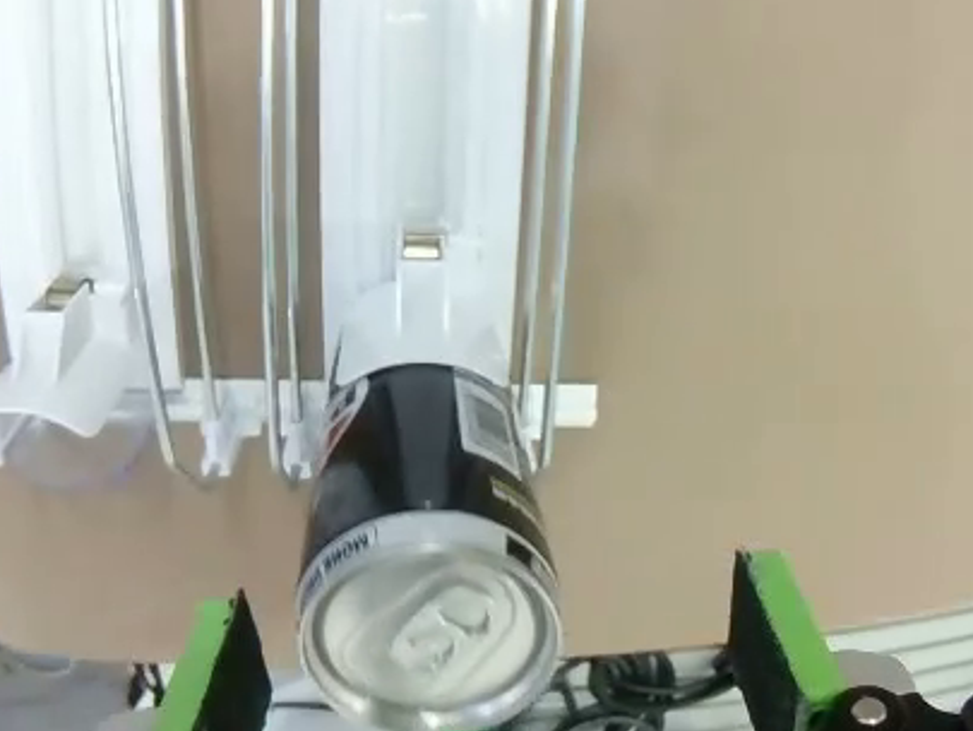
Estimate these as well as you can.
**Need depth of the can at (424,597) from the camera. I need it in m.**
~0.165 metres.

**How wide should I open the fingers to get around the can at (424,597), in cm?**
~5.0 centimetres.

